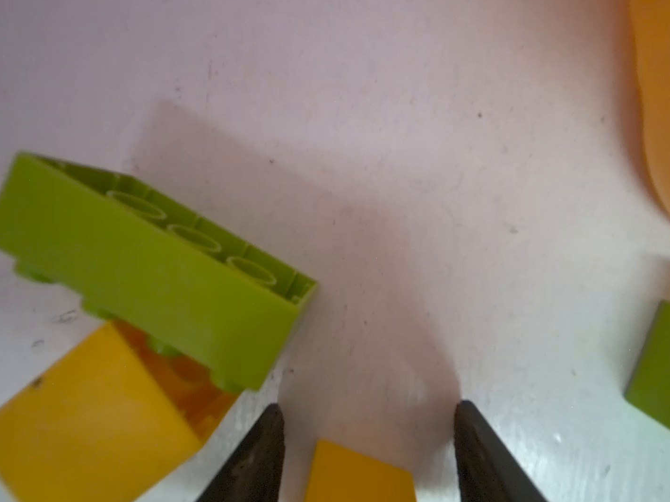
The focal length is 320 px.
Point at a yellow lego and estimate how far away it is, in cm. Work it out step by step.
Position in the image: (121, 410)
Edge pixels: (57, 361), (154, 483)
Size in the image = √((154 − 57)² + (483 − 361)²) = 156 px
Real size ≈ 3.1 cm
Distance from the camera = focal length × real size ÷ size in the image = 320 × 3.1 ÷ 156 = 6.4 cm
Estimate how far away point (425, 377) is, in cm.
9.8
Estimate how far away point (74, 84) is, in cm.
9.3
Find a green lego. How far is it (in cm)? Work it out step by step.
Position in the image: (89, 231)
Edge pixels: (3, 185), (285, 342)
Size in the image = √((285 − 3)² + (342 − 185)²) = 323 px
Real size ≈ 6.4 cm
Distance from the camera = focal length × real size ÷ size in the image = 320 × 6.4 ÷ 323 = 6.3 cm
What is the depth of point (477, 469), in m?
0.077
